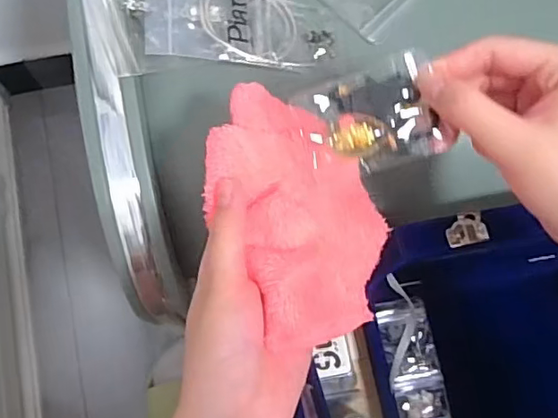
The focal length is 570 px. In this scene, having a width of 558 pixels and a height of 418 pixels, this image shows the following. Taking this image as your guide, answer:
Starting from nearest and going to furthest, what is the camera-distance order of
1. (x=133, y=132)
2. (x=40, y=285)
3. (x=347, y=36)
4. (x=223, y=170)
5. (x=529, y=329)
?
1. (x=223, y=170)
2. (x=133, y=132)
3. (x=347, y=36)
4. (x=529, y=329)
5. (x=40, y=285)

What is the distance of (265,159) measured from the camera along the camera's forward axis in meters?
0.279

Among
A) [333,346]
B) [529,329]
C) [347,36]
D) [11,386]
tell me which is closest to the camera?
[347,36]

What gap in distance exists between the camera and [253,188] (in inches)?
10.91

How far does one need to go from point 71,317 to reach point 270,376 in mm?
597

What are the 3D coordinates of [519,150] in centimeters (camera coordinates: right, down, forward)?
(10.1, -2.5, 23.9)

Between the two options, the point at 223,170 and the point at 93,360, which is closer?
the point at 223,170

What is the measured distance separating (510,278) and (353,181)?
0.322 metres

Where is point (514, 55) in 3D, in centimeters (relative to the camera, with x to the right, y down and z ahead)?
(10.4, -6.7, 24.8)

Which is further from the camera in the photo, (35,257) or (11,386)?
(35,257)

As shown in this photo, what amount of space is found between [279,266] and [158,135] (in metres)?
0.150

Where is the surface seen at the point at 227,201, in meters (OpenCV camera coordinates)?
(-0.025, -0.003, 0.272)

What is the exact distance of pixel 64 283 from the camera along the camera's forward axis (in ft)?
2.591

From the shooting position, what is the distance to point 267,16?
0.367 metres

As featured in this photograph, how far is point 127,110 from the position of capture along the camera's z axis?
34.0cm

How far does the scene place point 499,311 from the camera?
1.869 feet

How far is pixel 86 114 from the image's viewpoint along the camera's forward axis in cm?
34.0

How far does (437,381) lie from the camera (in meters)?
0.496

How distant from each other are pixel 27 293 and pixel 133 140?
0.531 metres

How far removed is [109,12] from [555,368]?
1.600ft

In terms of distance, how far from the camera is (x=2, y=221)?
780 mm

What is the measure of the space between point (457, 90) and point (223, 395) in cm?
16.5

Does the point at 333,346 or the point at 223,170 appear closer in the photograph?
the point at 223,170
